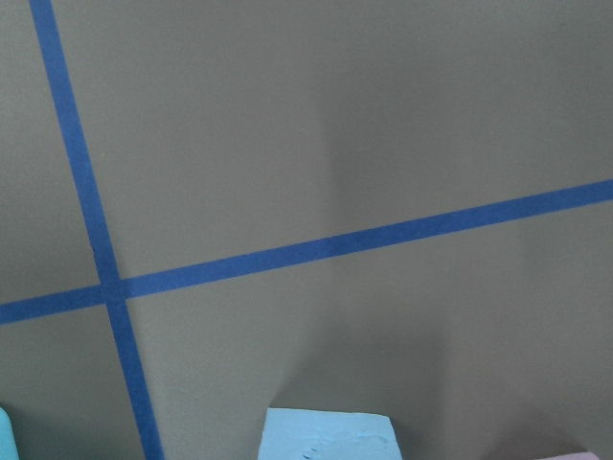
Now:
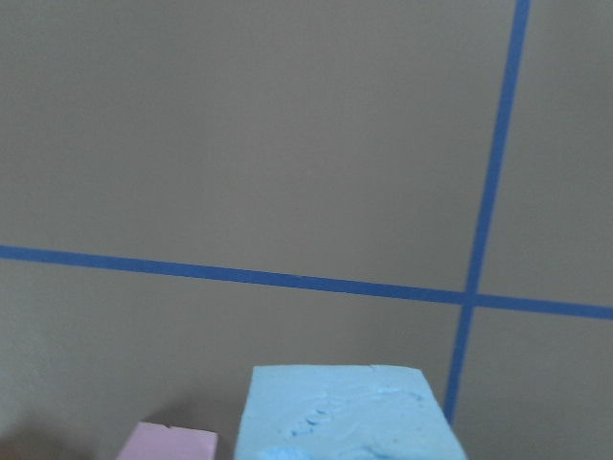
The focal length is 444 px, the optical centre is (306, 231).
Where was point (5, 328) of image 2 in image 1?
[233, 387]
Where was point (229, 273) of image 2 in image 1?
[545, 200]
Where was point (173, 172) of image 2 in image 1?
[427, 72]
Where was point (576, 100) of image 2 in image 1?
out of view
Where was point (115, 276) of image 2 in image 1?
[377, 257]
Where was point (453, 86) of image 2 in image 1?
out of view
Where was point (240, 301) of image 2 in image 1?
[571, 238]
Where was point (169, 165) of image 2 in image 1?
[417, 62]
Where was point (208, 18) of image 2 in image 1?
out of view
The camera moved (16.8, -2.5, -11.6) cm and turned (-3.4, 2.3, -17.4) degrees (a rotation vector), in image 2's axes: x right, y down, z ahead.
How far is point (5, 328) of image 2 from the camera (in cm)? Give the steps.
Match in image 1: (233, 387)
Lens distortion: small
With the camera's turn undone = (233, 387) rotated by (3.4, -2.3, 17.4) degrees = (177, 328)
Shift in x = 177 - 5 = 172 px
Pixels from centre = 177 - 306 = -129 px
Depth = (focal length · move right - pixels from centre · move ahead) / shift = (444 · 16.8 - (-129) · (-11.6)) / 172 = (7459.2 - 1496.4) / 172 = 5962.8 / 172 = 34.7 cm
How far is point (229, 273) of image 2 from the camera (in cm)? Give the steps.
Match in image 1: (545, 200)
Lens distortion: small
With the camera's turn undone = (545, 200) rotated by (3.4, -2.3, 17.4) degrees = (525, 244)
Shift in x = 525 - 229 = 296 px
Pixels from centre = 525 - 306 = 219 px
Depth = (focal length · move right - pixels from centre · move ahead) / shift = (444 · 16.8 - 219 · (-11.6)) / 296 = (7459.2 - (-2540.4)) / 296 = 9999.6 / 296 = 33.8 cm
